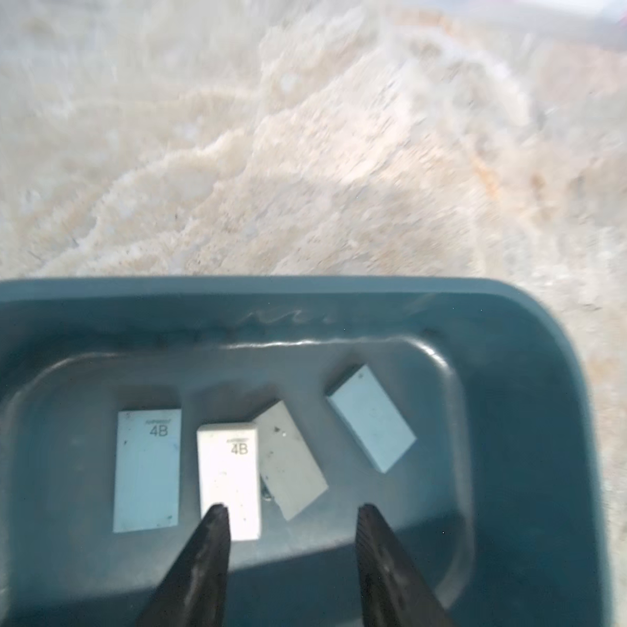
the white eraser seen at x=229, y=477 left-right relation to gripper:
Left
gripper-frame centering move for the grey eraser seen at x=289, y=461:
0.3 centimetres to the left / 3.8 centimetres down
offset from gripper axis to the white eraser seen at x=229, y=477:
2.7 centimetres to the left / 3.2 centimetres down
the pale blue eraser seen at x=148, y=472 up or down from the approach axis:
Down
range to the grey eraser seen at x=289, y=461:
15.9 centimetres
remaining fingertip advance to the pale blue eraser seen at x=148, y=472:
3.9 centimetres
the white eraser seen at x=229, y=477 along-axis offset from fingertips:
4.0 centimetres
